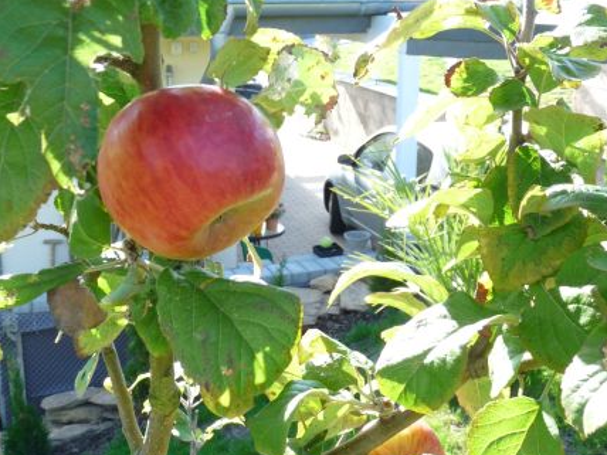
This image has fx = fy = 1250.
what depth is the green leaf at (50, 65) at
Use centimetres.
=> about 50.6 centimeters
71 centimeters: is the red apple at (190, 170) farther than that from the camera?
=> no
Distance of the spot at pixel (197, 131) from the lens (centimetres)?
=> about 54.4 centimeters
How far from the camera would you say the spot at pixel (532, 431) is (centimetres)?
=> about 57.7 centimeters
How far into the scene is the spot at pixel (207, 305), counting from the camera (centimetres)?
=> about 55.2 centimeters
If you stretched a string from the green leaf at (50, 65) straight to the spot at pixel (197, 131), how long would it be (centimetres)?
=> about 7.4 centimeters
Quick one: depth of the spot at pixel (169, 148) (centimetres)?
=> about 54.0 centimeters
